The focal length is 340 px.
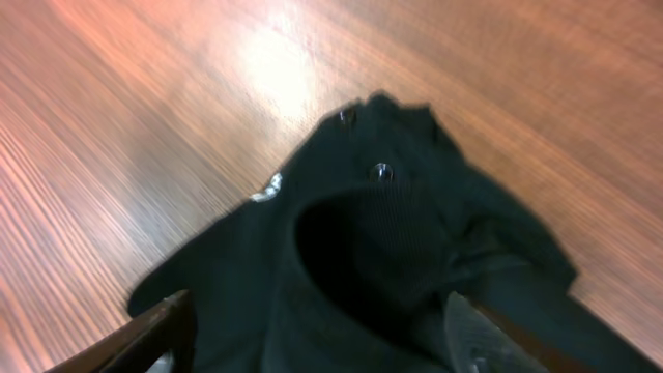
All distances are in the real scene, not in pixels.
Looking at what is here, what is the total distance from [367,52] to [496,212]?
0.447ft

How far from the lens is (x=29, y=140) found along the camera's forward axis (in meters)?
0.317

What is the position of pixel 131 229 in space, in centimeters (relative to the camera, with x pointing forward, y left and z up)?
(27.3, 16.1, -3.6)

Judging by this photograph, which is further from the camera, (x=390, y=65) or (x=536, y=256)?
(x=390, y=65)

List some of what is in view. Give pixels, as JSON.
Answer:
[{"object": "dark cloth", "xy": [383, 238]}]

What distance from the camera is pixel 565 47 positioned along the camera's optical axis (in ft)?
0.659

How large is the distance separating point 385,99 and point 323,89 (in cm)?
4.6

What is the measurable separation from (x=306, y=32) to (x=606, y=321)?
0.856 feet

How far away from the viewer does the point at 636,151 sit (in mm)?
185

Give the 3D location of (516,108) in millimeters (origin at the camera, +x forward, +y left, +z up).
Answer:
(205, -115, 47)

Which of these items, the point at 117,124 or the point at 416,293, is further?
the point at 117,124

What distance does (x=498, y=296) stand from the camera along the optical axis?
7.16 inches

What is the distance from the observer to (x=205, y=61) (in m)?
0.272

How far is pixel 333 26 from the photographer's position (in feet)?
0.801

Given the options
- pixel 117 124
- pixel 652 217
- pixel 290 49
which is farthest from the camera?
pixel 117 124

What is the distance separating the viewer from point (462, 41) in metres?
0.218

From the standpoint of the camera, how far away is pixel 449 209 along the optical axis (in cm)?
19.3

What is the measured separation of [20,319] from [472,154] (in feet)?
1.302
